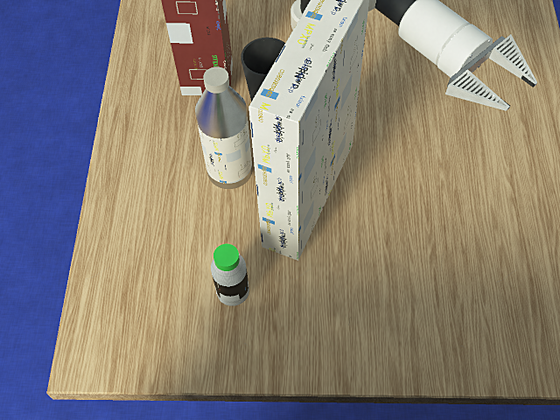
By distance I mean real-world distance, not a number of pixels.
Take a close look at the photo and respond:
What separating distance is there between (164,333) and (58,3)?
1.795 metres

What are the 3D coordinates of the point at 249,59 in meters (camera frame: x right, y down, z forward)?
(-0.043, -0.215, 1.000)

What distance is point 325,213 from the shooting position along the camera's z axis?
3.166 feet

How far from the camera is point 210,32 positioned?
3.150 feet

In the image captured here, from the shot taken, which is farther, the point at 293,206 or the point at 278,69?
the point at 293,206

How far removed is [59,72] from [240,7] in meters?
1.197

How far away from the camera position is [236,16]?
3.813 feet

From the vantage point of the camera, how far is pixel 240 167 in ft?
3.124

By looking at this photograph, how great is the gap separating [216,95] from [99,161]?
264 mm

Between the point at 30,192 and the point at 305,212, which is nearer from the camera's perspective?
the point at 305,212

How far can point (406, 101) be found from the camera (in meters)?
1.063

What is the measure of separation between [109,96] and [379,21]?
1.484 ft

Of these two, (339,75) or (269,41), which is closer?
(339,75)

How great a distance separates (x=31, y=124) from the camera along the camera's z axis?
6.847ft

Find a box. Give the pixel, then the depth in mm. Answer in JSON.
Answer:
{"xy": [306, 121], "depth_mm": 701}

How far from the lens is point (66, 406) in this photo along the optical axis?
1655 mm

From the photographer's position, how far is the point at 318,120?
753 mm

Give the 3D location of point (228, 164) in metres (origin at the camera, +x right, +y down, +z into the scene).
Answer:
(-0.069, -0.060, 0.937)
